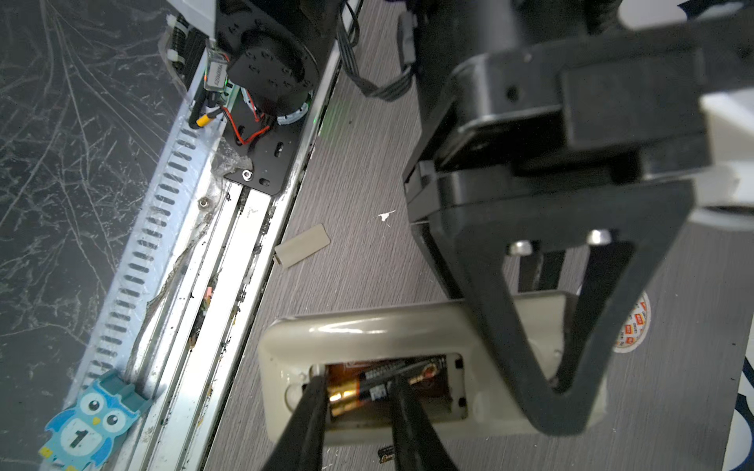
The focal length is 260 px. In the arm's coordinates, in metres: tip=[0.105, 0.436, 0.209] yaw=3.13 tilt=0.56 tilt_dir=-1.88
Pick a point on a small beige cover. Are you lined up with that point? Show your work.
Small beige cover: pixel (301, 246)
Spot straight below the gripper: (354, 382)
Error right in the picture ≈ -0.025 m
Error up in the picture ≈ 0.054 m
Picture right, in the arm's axes = (cos(yaw), sin(yaw)) = (cos(3.13), sin(3.13)) = (-1.000, 0.012)
Picture up, in the arm's axes = (-sin(yaw), cos(yaw)) = (-0.012, -1.000)
Move = error right * picture right + error up * picture up = -0.025 * (-1.000, 0.012) + 0.054 * (-0.012, -1.000) = (0.024, -0.054) m
Target = tip + move = (0.105, 0.436) + (0.024, -0.054) = (0.129, 0.382) m
Length of the move = sqrt(0.024^2 + (-0.054)^2) = 0.059 m
Lined up (within 0.02 m)? 0.059 >= 0.02, so no
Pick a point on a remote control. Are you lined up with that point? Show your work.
Remote control: pixel (367, 334)
Spot straight below the gripper: (354, 382)
Error right in the picture ≈ 0.005 m
Error up in the picture ≈ 0.017 m
Picture right, in the arm's axes = (cos(yaw), sin(yaw)) = (cos(3.13), sin(3.13)) = (-1.000, 0.012)
Picture up, in the arm's axes = (-sin(yaw), cos(yaw)) = (-0.012, -1.000)
Move = error right * picture right + error up * picture up = 0.005 * (-1.000, 0.012) + 0.017 * (-0.012, -1.000) = (-0.005, -0.017) m
Target = tip + move = (0.105, 0.436) + (-0.005, -0.017) = (0.100, 0.419) m
Length of the move = sqrt((-0.005)^2 + (-0.017)^2) = 0.018 m
Lined up (within 0.02 m)? 0.018 < 0.02, so yes
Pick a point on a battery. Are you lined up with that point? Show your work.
Battery: pixel (350, 399)
Spot straight below the gripper: (354, 382)
Error right in the picture ≈ -0.001 m
Error up in the picture ≈ -0.006 m
Picture right, in the arm's axes = (cos(yaw), sin(yaw)) = (cos(3.13), sin(3.13)) = (-1.000, 0.012)
Picture up, in the arm's axes = (-sin(yaw), cos(yaw)) = (-0.012, -1.000)
Move = error right * picture right + error up * picture up = -0.001 * (-1.000, 0.012) + (-0.006) * (-0.012, -1.000) = (0.001, 0.006) m
Target = tip + move = (0.105, 0.436) + (0.001, 0.006) = (0.106, 0.442) m
Length of the move = sqrt(0.001^2 + 0.006^2) = 0.006 m
Lined up (within 0.02 m)? 0.006 < 0.02, so yes
